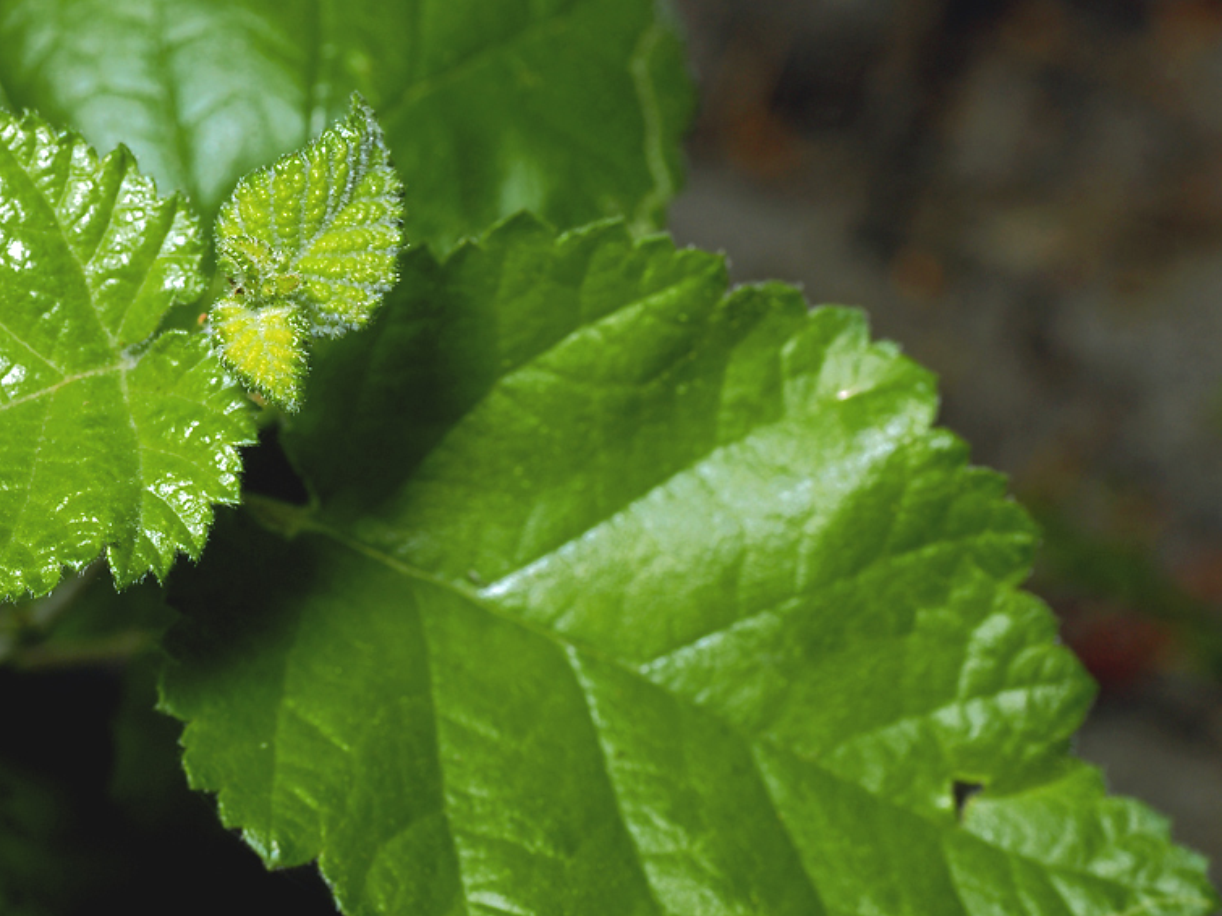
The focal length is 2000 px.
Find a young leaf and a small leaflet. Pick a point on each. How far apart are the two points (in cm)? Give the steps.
Young leaf: at (332, 21), depth ≈ 14.9 cm
Small leaflet: at (306, 254), depth ≈ 11.6 cm
Gap in the image plane ≈ 1.9 cm
Depth gap = 14.9 − 11.6 = 3.3 cm
Distance = √(gap in the image plane² + depth gap²) = √(1.9² + 3.3²) = 3.8 cm
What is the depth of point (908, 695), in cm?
12.7
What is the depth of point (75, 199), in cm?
11.8
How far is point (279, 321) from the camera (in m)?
0.115
